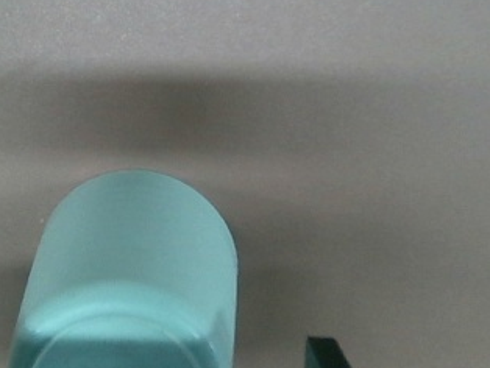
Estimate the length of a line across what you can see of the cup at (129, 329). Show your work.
Real size ≈ 5.6 cm
Edges: (18, 317), (234, 341)
Apparent size = √((234 − 18)² + (341 − 317)²) = 217 px
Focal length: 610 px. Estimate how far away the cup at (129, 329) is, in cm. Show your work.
Distance = focal length × real size / apparent size = 610 × 5.6 / 217 = 15.7 cm
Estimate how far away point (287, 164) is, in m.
0.219
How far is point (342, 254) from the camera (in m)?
0.224
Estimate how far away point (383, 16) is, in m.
0.209
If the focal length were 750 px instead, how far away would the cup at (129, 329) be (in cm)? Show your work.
Distance = focal length × real size / apparent size = 750 × 5.6 / 217 = 19.4 cm
